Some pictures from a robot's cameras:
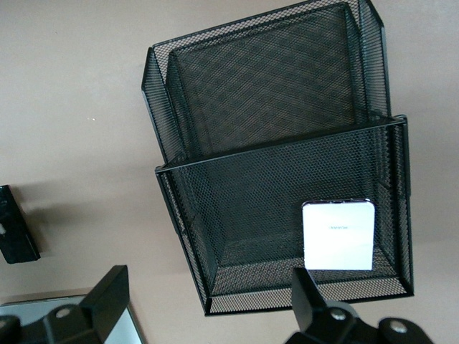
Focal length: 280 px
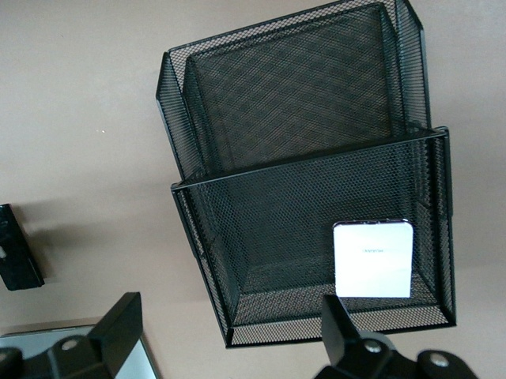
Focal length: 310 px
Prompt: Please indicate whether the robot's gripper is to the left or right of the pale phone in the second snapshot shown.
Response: left

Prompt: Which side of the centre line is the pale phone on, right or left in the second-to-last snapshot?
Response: right

